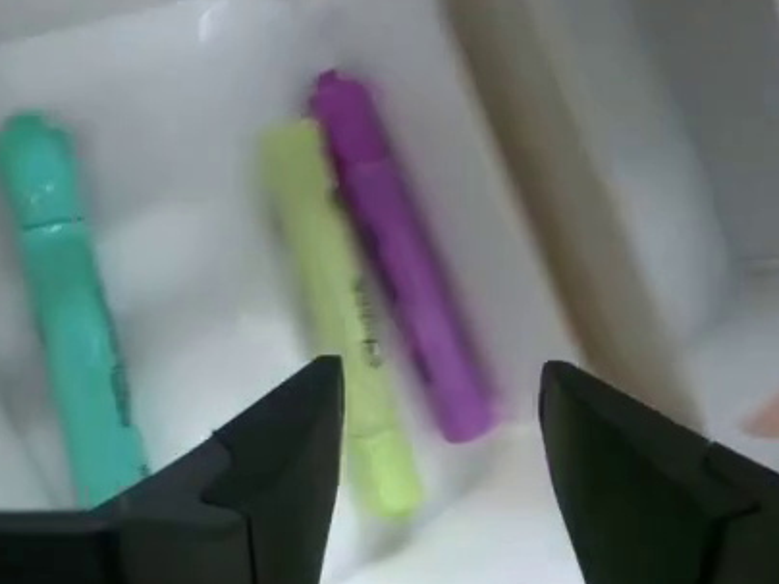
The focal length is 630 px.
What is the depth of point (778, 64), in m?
0.227
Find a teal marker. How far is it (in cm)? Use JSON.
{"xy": [66, 317], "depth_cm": 15.1}
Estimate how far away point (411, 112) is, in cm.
17.6
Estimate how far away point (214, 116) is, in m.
0.183
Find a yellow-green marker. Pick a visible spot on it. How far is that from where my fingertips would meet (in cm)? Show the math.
Where the fingertips would meet: pixel (455, 392), depth ~ 11.0 cm
Yellow-green marker: pixel (336, 317), depth ~ 17.8 cm
Ahead = object depth - fingertip depth = 17.8 - 11.0 = 6.8 cm
Right of the fingertips ~ -2.8 cm
Down from the fingertips ~ -0.9 cm
Distance = sqrt(ahead**2 + right**2 + down**2) = sqrt(6.8**2 + (-2.8)**2 + (-0.9)**2) = 7.4 cm
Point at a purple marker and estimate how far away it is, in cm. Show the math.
Pixel: (394, 261)
Edges: (326, 74), (478, 437)
Size in the image = sqrt((478 - 326)**2 + (437 - 74)**2) = 394 px
Actual size ~ 11.9 cm
Depth = focal length * actual size / size in the image = 630 * 11.9 / 394 = 19.0 cm
